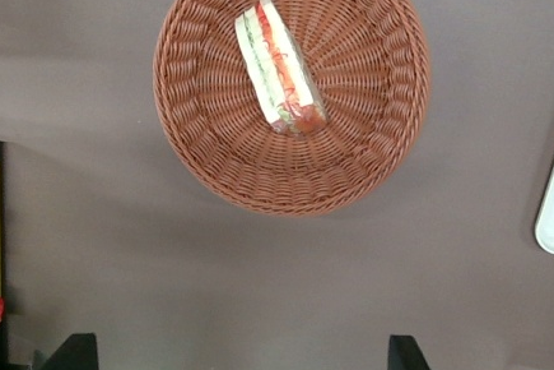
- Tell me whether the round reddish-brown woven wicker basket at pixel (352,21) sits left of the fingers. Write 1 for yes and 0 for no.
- 0
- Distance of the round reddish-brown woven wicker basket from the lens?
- Approximately 53.8 cm.
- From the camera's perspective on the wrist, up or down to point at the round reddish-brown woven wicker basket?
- Up.
